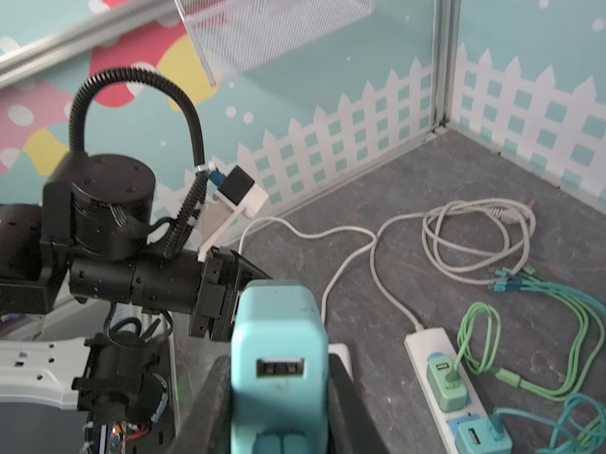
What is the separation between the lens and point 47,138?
47.0 centimetres

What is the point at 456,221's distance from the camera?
559 millimetres

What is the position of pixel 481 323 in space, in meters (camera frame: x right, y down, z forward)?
(0.240, 0.121, 0.450)

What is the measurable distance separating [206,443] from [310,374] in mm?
28

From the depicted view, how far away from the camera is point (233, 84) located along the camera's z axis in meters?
0.541

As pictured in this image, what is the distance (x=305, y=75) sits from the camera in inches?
23.13

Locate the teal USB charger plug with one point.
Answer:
(279, 344)

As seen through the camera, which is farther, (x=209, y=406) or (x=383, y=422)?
(x=383, y=422)

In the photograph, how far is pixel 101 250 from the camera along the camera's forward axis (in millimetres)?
228

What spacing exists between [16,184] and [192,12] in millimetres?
411

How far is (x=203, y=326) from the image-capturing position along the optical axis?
259 millimetres

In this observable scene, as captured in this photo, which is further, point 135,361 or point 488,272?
point 488,272

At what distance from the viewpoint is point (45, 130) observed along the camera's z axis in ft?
1.515

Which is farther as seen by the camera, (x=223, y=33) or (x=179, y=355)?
(x=179, y=355)

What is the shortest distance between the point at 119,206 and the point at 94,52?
37.3 centimetres

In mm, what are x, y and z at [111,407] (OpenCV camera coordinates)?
(-237, 207, 375)

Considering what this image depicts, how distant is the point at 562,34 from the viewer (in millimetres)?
477

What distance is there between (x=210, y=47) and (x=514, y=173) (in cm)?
56.8
